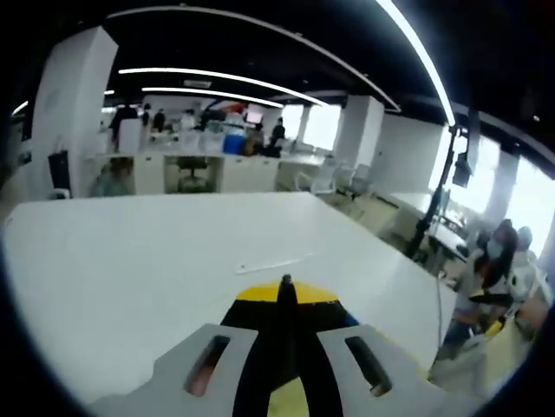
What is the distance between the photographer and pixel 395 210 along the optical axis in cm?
427.9

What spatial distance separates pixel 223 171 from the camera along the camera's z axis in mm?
2251

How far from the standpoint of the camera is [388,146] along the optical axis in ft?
14.871

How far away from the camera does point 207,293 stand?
1.303 feet

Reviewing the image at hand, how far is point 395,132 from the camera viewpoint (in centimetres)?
428.4

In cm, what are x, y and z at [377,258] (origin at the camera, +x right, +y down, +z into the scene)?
(39.6, 23.3, 69.1)

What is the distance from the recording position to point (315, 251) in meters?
0.677

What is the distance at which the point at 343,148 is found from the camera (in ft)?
14.437

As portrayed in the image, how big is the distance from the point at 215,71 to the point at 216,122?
2.192 metres

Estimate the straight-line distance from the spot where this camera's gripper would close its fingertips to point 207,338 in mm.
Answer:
78

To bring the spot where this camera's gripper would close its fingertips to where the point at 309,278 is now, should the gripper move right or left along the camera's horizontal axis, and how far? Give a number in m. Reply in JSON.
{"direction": "right", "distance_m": 0.077}

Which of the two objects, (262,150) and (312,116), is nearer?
(262,150)

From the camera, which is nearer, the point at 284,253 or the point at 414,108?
the point at 284,253

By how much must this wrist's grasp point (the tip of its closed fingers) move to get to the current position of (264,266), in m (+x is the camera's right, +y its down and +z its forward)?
(-0.062, 0.143, 0.422)

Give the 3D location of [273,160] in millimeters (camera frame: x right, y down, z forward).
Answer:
(-160, -616, 2557)

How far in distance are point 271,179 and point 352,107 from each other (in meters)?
3.093

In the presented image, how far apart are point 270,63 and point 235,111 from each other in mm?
4220

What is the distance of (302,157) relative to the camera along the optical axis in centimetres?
352.7

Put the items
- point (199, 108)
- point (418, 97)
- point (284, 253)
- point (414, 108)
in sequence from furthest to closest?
point (199, 108), point (414, 108), point (418, 97), point (284, 253)

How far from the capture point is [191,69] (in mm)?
3353

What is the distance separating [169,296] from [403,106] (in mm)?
5523

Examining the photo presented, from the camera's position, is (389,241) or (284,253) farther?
(389,241)

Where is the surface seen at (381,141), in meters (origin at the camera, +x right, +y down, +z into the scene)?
(2.866, -1.847, 4.672)

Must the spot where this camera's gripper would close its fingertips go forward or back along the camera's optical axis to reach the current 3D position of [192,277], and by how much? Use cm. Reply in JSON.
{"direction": "forward", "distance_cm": 30.3}

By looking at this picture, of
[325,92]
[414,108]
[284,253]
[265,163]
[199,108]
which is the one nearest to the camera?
[284,253]

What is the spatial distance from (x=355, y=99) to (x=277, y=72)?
2146 mm

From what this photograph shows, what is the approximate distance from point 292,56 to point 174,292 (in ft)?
13.570
